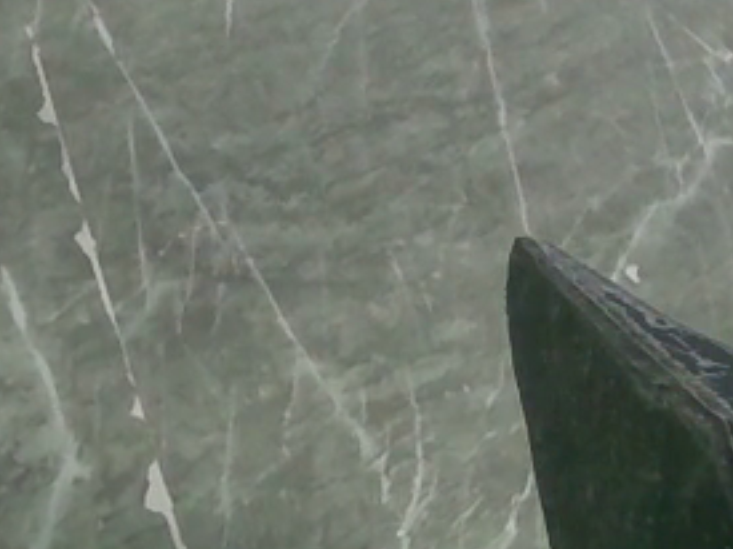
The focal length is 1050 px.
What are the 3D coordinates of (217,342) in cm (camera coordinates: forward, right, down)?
(47.8, -6.8, 3.0)

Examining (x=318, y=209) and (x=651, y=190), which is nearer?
(x=318, y=209)

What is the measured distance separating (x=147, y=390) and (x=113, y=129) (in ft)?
0.443

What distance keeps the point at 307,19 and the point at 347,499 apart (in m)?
0.260

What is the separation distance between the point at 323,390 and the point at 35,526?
0.445 ft

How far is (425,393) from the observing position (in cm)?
49.3

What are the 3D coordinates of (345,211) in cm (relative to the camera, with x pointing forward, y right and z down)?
(52.3, -1.1, -3.2)

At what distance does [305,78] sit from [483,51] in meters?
0.108

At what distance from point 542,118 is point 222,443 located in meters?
0.254

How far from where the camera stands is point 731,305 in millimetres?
555

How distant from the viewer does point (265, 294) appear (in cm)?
49.4

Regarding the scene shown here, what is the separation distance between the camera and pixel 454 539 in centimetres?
46.8

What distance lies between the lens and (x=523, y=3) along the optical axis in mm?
611

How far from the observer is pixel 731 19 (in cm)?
64.7

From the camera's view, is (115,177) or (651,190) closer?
(115,177)

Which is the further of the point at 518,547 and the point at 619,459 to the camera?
the point at 518,547

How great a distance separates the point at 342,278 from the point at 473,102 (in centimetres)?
13.5

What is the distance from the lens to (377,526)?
462mm

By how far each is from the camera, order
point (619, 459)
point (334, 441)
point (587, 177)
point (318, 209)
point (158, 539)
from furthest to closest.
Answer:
point (587, 177) → point (318, 209) → point (334, 441) → point (158, 539) → point (619, 459)

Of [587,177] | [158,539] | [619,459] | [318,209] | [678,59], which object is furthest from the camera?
[678,59]

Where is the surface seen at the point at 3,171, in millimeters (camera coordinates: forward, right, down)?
(485, -173, -49)

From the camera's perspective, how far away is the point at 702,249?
56.5cm

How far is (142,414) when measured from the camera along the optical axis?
1.497 feet
